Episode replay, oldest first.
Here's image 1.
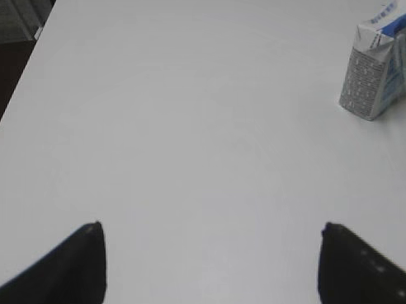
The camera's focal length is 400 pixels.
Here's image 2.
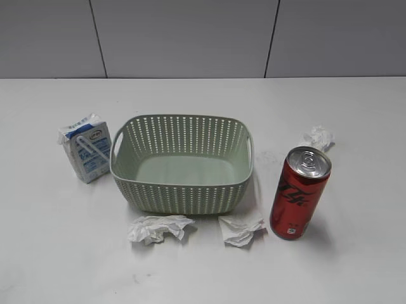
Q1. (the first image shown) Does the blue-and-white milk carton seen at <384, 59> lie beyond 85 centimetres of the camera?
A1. no

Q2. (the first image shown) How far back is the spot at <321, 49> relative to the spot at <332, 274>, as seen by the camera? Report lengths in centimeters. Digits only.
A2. 39

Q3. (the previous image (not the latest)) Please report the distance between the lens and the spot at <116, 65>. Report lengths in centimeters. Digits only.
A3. 50

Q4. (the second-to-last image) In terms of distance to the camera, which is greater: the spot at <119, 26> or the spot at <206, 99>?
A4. spot at <119, 26>

